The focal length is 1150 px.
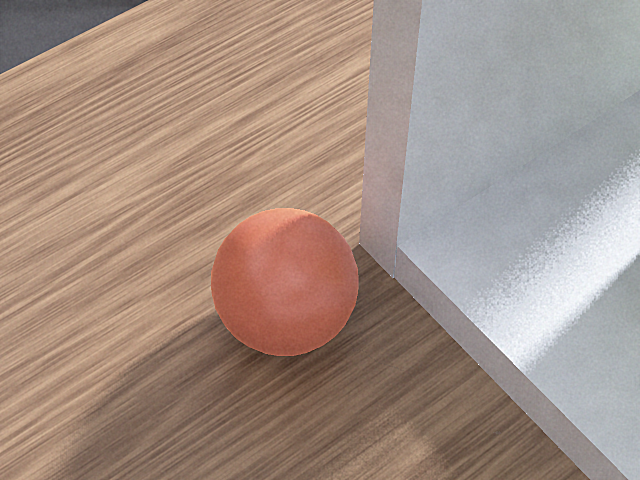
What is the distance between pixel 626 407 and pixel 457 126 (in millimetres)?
84

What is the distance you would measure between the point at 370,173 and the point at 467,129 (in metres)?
0.029

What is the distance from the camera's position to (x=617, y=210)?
1.085ft

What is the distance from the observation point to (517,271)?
0.318 metres

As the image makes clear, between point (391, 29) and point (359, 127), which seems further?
point (359, 127)

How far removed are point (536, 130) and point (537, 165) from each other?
14 millimetres

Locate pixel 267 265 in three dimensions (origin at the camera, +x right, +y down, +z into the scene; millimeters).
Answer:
(-13, 6, 291)

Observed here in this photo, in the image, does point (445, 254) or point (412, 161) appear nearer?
point (412, 161)

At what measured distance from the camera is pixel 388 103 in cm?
28.4

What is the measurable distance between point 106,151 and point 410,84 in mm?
128

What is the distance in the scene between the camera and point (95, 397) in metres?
0.312

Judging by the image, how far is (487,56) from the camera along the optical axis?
0.283 metres

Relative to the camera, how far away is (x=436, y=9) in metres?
0.254

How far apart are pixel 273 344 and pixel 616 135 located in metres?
0.127

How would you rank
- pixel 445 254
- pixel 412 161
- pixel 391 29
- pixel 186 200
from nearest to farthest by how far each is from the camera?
pixel 391 29
pixel 412 161
pixel 445 254
pixel 186 200

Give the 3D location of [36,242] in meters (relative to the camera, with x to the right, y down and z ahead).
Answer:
(-0.084, 0.001, 0.342)

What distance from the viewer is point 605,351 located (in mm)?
303

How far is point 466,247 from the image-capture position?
0.323 m

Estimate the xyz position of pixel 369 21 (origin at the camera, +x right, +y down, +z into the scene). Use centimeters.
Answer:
(1.7, -7.5, 39.8)

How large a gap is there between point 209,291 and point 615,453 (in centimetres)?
12.1

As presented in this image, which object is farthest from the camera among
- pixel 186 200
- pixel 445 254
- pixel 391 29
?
pixel 186 200

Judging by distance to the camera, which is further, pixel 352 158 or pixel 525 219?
pixel 352 158

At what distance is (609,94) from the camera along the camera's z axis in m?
0.346
